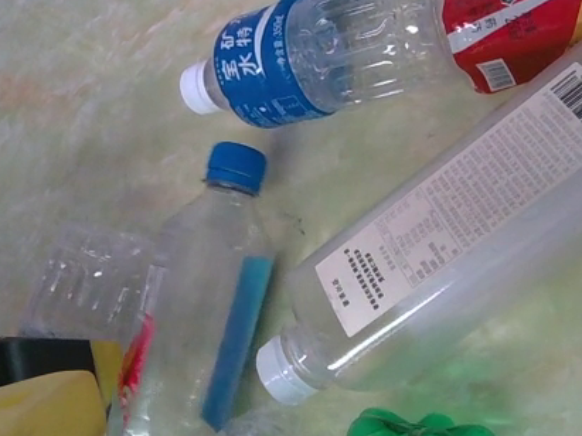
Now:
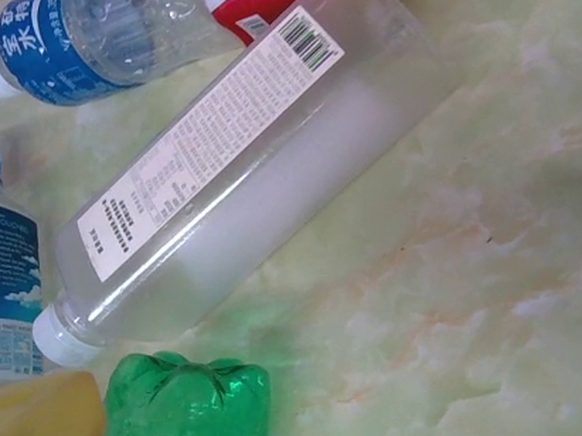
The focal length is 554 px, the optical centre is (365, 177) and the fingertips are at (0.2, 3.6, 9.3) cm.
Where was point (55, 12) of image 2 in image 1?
[280, 40]
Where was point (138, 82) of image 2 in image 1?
[342, 110]
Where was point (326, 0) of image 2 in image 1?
out of view
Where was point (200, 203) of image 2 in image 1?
[461, 268]
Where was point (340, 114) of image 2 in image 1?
out of view
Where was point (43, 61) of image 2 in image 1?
[259, 87]
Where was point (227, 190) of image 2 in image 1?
[493, 259]
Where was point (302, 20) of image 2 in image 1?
out of view
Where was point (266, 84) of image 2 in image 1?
[541, 147]
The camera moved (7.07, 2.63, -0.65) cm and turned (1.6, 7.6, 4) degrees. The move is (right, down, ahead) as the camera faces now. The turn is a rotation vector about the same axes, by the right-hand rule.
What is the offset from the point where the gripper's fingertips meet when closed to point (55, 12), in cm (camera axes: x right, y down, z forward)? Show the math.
In image 1: (280, 40)
Lens distortion: small
With the camera's turn undone = (280, 40) rotated by (-1.6, -7.6, -4) degrees = (194, 61)
Shift in x = 194 − 55 = 139 px
Pixels from centre = 194 − 365 = -171 px
Depth = (focal length × move right − pixels from centre × move ahead) ÷ shift = (554 × 7.07 − (-171) × (-0.65)) ÷ 139 = (3916.78 − 111.15) ÷ 139 = 3805.63 ÷ 139 = 27.4 cm
Right of the camera ≈ -15.5 cm
Down from the camera ≈ -8.3 cm
From the fingertips = (right, down, depth) − fingertips = (-15.5, -8.3, 27.4) − (0.2, 3.6, 9.3) = (-15.7, -11.9, 18.1) cm
Between the fingers? no
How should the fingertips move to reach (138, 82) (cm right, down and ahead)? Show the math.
In image 1: (342, 110)
Lens distortion: small
With the camera's turn undone = (342, 110) rotated by (-1.6, -7.6, -4) degrees = (264, 129)
Shift in x = 264 − 138 = 126 px
Pixels from centre = 264 − 365 = -101 px
Depth = (focal length × move right − pixels from centre × move ahead) ÷ shift = (554 × 7.07 − (-101) × (-0.65)) ÷ 126 = (3916.78 − 65.65) ÷ 126 = 3851.13 ÷ 126 = 30.6 cm
Right of the camera ≈ -12.7 cm
Down from the camera ≈ -5.3 cm
From the fingertips = (right, down, depth) − fingertips = (-12.7, -5.3, 30.6) − (0.2, 3.6, 9.3) = (-12.9, -8.9, 21.3) cm
Between the fingers? no
